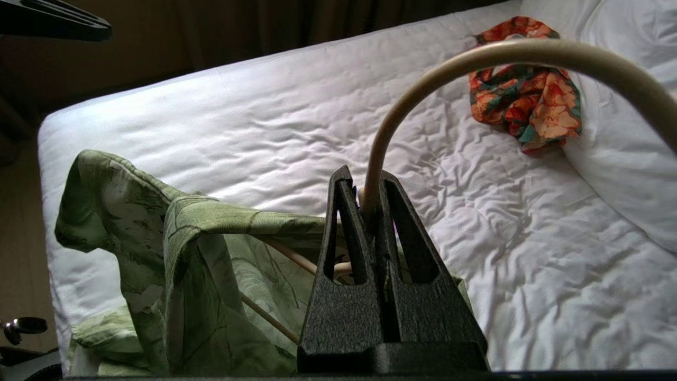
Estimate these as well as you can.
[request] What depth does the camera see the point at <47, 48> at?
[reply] 1362 millimetres
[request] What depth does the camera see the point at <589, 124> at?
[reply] 744 millimetres
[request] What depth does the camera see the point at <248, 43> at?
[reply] 1773 millimetres
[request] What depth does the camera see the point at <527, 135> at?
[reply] 762 millimetres
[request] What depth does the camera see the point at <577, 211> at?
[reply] 730 millimetres
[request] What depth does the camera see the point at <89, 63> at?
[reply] 1496 millimetres
